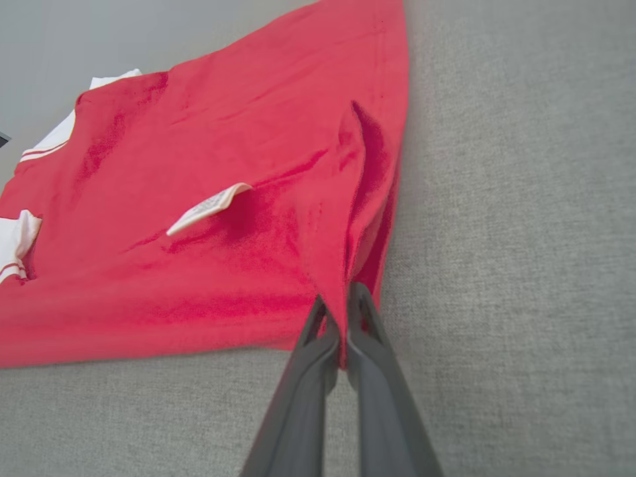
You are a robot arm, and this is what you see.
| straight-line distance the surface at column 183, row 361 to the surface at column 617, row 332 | 16.5 centimeters. |
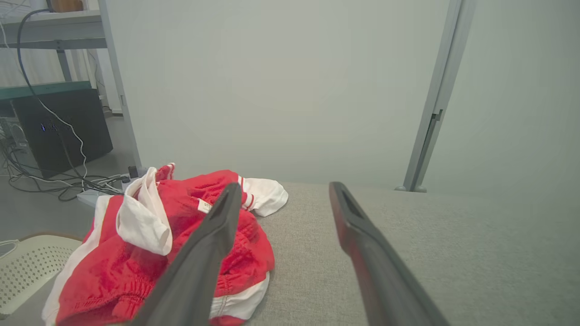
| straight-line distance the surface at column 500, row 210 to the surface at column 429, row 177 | 36.1 centimeters. |
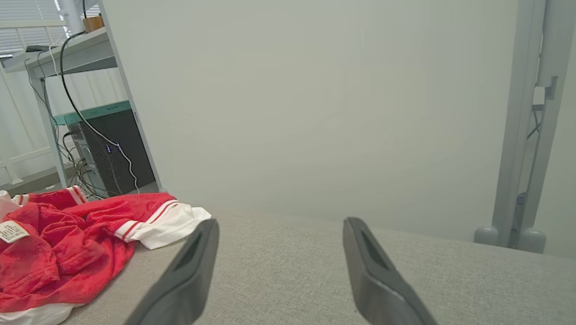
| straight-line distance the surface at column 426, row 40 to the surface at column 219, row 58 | 44.6 centimeters. |
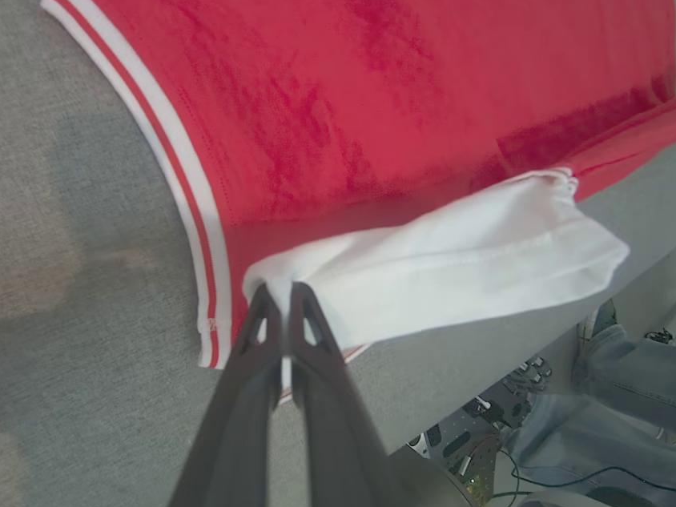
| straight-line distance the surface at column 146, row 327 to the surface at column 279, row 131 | 10.4 centimeters. |
